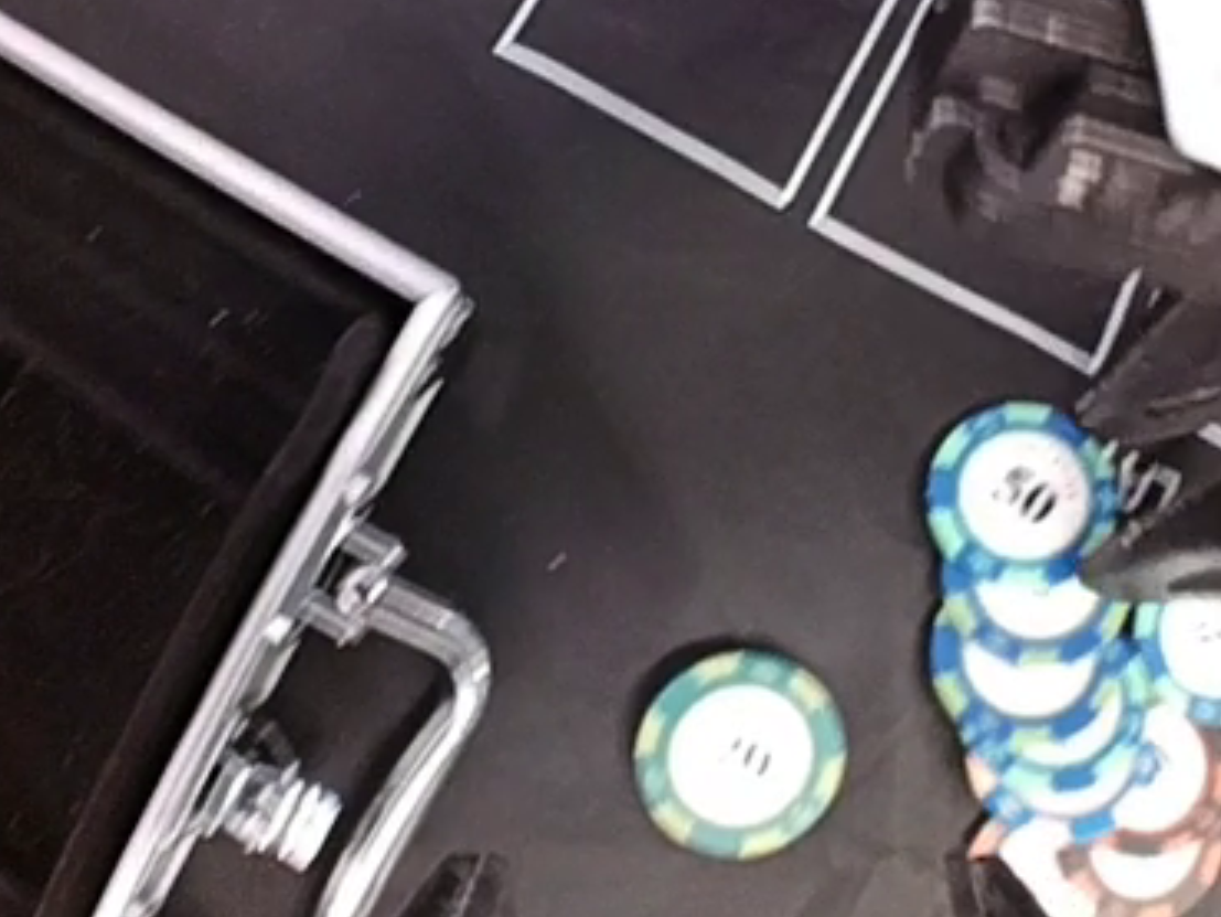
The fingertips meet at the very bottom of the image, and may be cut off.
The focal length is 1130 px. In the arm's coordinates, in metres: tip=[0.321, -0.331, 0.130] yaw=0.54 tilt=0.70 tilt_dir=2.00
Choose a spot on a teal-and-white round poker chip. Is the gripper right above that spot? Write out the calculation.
Teal-and-white round poker chip: at (1020, 494)
Where the gripper would land: (672, 752)
Gap right in the image ≈ 0.070 m
Gap up in the image ≈ 0.050 m
Image right, in the arm's axes = (cos(yaw), sin(yaw)) = (cos(0.54), sin(0.54)) = (0.858, 0.514)
Image up, in the arm's axes = (-sin(yaw), cos(yaw)) = (-0.514, 0.858)
Move = gap right × image right + gap up × image up = 0.070 × (0.858, 0.514) + 0.050 × (-0.514, 0.858) = (0.034, 0.079) m
New position = tip + move = (0.321, -0.331) + (0.034, 0.079) = (0.355, -0.252) m
Length of the move = √(0.034² + 0.079²) = 0.086 m
Lined up (within 0.02 m)? 0.086 ≥ 0.02, so no
